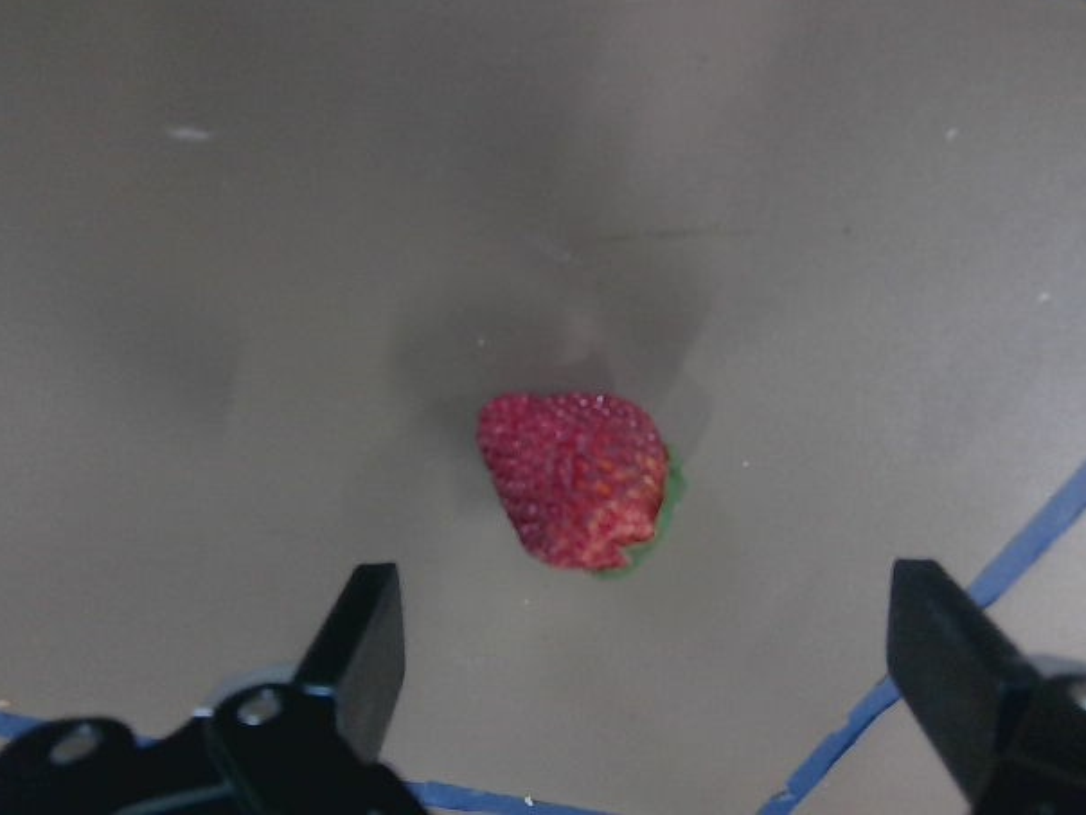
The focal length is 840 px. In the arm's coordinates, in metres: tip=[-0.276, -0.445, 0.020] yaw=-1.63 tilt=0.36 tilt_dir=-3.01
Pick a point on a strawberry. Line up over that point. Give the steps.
Strawberry: at (578, 463)
Where the gripper would land: (641, 577)
Offset right in the image ≈ -0.011 m
Offset up in the image ≈ 0.024 m
Image right, in the arm's axes = (cos(yaw), sin(yaw)) = (cos(-1.63), sin(-1.63)) = (-0.059, -0.998)
Image up, in the arm's axes = (-sin(yaw), cos(yaw)) = (0.998, -0.059)
Move = offset right × image right + offset up × image up = -0.011 × (-0.059, -0.998) + 0.024 × (0.998, -0.059) = (0.025, 0.010) m
Goal = tip + move = (-0.276, -0.445) + (0.025, 0.010) = (-0.251, -0.435) m
Length of the move = √(0.025² + 0.010²) = 0.027 m
Lined up before moving (within 0.02 m)? 0.027 ≥ 0.02, so no
